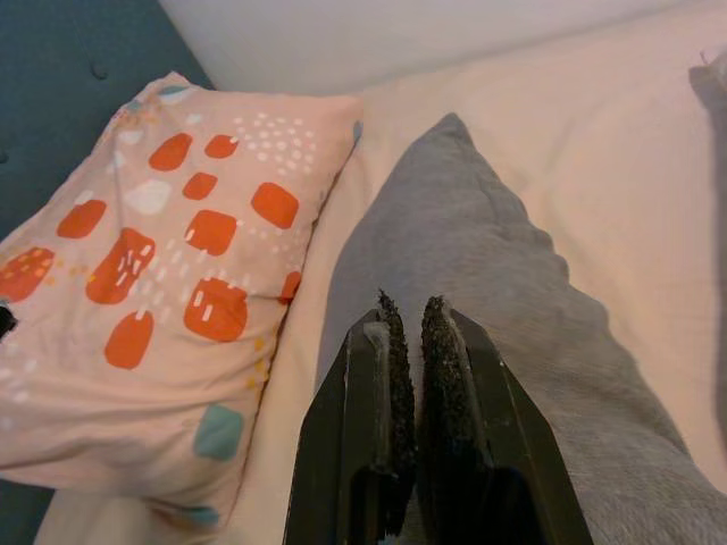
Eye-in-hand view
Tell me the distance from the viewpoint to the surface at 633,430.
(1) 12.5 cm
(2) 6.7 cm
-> (1) 12.5 cm
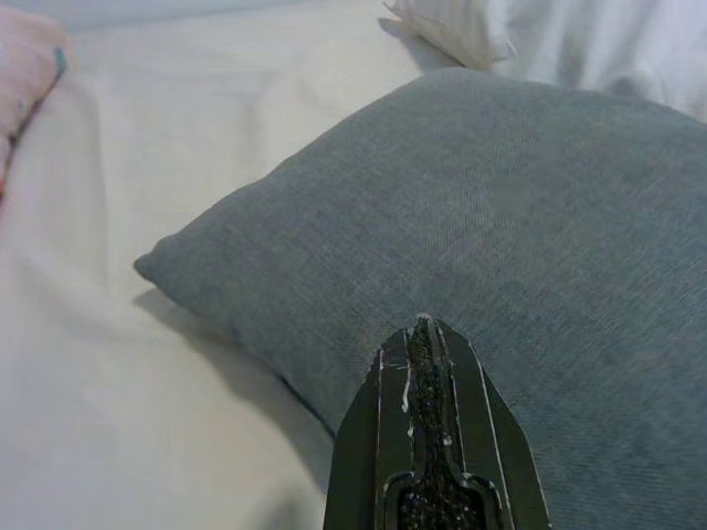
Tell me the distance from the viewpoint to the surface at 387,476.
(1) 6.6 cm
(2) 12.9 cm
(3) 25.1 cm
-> (1) 6.6 cm
